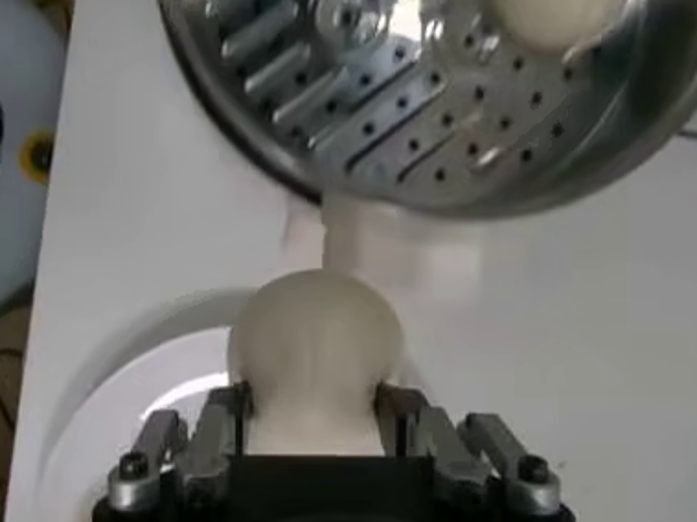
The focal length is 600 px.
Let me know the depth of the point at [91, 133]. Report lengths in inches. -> Roughly 17.6 in from the viewpoint.
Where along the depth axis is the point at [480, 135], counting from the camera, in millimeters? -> Depth: 362 mm.
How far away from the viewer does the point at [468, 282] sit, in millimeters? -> Somewhere near 509 mm.
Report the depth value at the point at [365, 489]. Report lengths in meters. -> Approximately 0.152 m.
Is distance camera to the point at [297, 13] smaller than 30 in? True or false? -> true
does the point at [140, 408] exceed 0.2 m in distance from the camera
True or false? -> true
